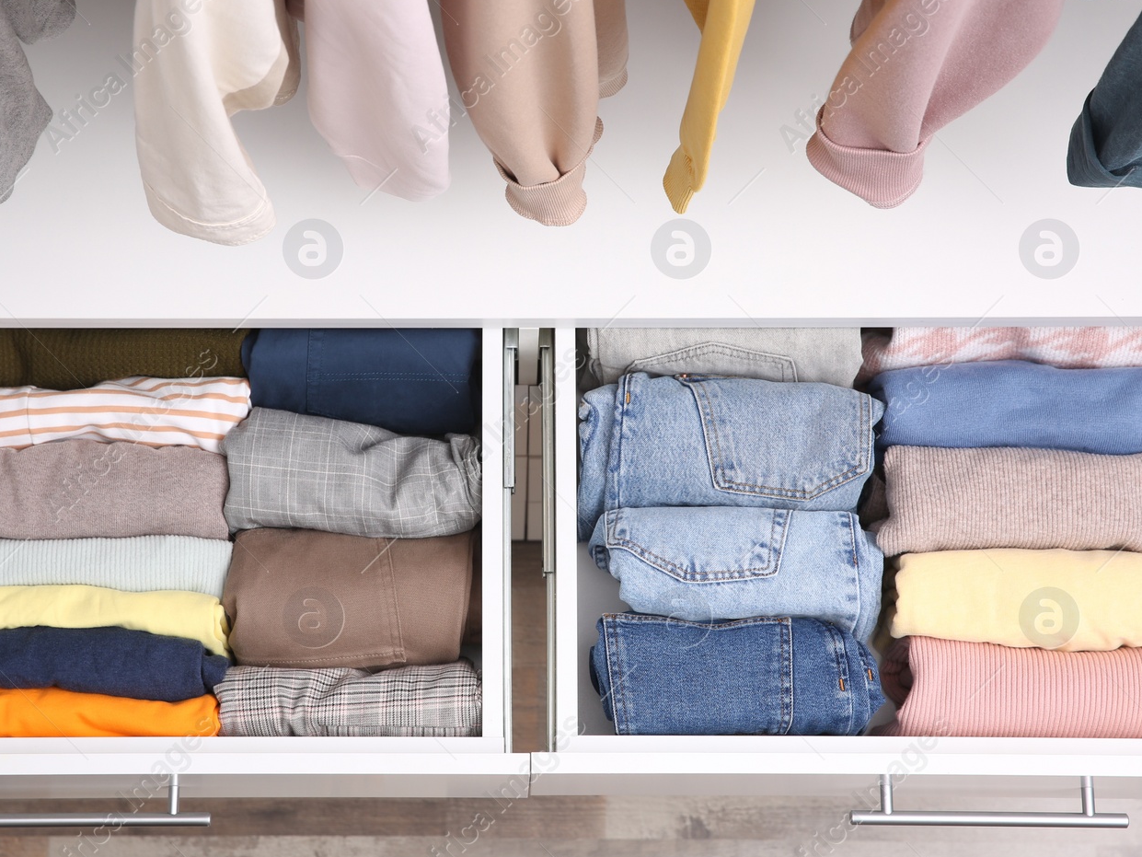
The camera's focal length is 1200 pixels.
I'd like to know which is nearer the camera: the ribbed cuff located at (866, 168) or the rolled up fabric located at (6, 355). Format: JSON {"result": "ribbed cuff"}
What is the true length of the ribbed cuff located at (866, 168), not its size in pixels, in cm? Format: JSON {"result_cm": 6.1}
